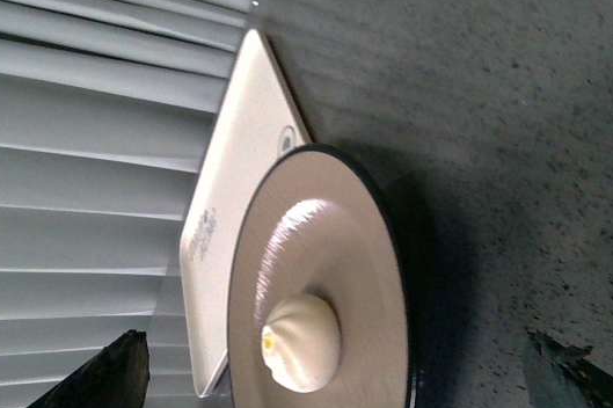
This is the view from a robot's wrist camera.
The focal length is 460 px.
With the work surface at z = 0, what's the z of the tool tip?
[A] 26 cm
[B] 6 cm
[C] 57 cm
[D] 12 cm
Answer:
[D]
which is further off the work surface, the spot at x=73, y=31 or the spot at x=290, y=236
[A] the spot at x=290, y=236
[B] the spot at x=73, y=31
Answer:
[B]
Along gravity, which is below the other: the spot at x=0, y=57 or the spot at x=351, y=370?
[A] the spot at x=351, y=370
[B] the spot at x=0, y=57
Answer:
[A]
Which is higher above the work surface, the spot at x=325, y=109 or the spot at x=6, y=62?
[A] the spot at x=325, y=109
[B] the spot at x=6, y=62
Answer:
[B]
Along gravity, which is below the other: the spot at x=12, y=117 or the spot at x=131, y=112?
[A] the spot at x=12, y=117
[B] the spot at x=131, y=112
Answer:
[B]
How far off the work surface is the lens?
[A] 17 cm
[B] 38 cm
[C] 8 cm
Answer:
[A]
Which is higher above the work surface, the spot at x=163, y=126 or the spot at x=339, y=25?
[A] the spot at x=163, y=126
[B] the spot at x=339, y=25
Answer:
[A]
